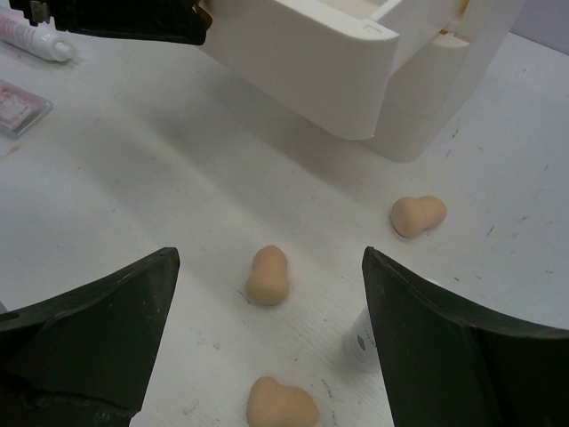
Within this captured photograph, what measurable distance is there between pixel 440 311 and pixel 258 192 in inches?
12.50

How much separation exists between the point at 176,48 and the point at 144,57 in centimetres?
4.8

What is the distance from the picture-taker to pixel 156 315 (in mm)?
127

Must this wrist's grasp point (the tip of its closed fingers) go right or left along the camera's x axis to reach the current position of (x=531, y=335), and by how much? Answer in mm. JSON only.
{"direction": "right", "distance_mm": 47}

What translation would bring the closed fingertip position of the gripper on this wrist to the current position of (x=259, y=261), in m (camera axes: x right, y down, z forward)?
(-0.017, 0.022, 0.171)

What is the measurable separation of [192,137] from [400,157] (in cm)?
25.0

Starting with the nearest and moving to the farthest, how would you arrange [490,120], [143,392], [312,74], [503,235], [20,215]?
1. [143,392]
2. [312,74]
3. [503,235]
4. [20,215]
5. [490,120]

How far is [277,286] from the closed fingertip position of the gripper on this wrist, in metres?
0.159

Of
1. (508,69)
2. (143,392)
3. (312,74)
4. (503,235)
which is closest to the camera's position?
(143,392)

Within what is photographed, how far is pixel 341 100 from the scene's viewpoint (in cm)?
20.5

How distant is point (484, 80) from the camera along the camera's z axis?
46.4 cm

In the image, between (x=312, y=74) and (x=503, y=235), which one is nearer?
(x=312, y=74)

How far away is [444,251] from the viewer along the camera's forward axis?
34.9cm

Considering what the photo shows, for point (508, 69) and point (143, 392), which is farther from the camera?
point (508, 69)

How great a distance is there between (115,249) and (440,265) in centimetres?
33.0

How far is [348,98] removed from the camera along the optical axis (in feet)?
0.658

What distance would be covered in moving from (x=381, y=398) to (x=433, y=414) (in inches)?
9.22

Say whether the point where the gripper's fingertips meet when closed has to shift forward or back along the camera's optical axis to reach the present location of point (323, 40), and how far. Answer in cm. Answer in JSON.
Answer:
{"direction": "forward", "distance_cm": 3.2}

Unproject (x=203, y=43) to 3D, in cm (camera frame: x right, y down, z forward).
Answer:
(-5.6, -12.1, 23.8)

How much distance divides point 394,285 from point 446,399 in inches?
1.57

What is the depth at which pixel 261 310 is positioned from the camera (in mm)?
325

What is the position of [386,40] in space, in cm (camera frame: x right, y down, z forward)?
(4.9, -8.6, 16.7)

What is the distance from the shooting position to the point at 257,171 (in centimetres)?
40.2

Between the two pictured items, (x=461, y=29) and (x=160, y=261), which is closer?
(x=160, y=261)

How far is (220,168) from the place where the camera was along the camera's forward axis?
1.329 feet

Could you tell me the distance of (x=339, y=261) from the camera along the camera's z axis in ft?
1.138

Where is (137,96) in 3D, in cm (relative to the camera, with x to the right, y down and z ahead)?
(-19.8, -16.4, 46.5)
